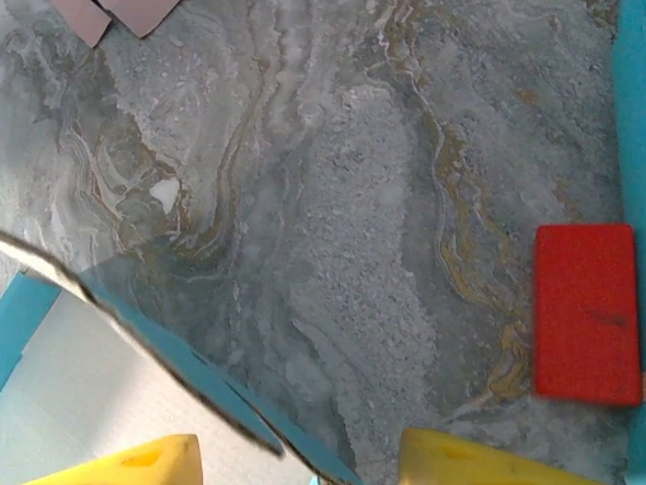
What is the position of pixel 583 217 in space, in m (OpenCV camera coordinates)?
(0.105, -0.010, 0.207)

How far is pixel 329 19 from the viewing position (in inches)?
11.05

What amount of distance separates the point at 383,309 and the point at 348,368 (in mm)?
30

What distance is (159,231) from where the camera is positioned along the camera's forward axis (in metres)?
0.270

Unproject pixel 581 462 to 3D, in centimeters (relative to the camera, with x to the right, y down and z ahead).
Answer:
(9.3, 7.9, 17.9)

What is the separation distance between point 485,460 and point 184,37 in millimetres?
308

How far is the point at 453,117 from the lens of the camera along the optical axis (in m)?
0.239

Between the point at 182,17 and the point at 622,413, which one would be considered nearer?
the point at 622,413

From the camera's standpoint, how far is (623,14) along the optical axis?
210 millimetres

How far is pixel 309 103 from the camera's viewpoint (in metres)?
0.267

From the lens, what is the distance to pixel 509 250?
211 mm

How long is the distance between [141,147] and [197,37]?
0.078 meters

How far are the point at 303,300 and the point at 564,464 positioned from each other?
122mm

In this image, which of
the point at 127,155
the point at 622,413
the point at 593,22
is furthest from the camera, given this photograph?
the point at 127,155

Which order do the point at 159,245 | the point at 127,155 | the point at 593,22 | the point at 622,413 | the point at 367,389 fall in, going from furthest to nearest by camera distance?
the point at 127,155 > the point at 159,245 > the point at 593,22 > the point at 367,389 > the point at 622,413

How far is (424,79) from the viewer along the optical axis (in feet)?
0.820

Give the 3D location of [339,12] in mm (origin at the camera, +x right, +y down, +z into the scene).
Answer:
(9, -127, 280)

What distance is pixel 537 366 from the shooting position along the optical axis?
0.168m

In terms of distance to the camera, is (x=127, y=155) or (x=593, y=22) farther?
(x=127, y=155)

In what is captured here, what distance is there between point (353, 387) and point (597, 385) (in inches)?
3.62

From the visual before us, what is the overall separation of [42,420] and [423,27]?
288mm

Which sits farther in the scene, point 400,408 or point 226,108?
point 226,108

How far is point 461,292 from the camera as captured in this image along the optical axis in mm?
211
